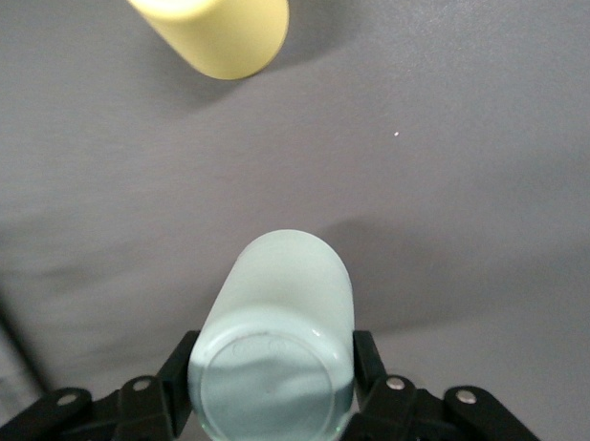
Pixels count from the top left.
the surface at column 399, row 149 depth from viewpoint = 9 in.
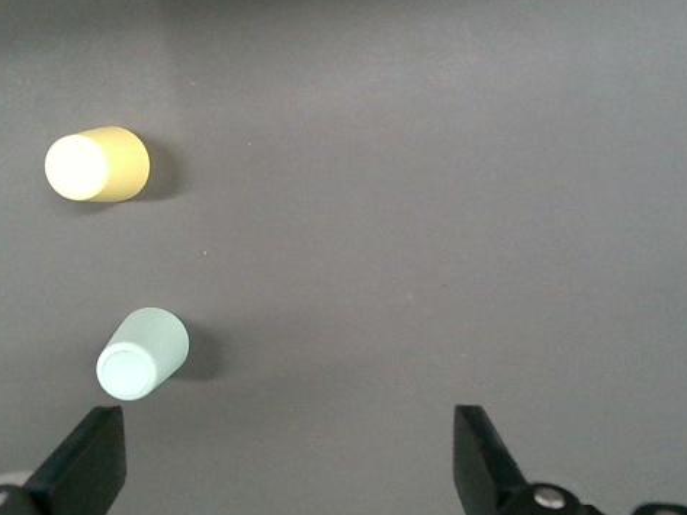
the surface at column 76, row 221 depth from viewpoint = 22 in.
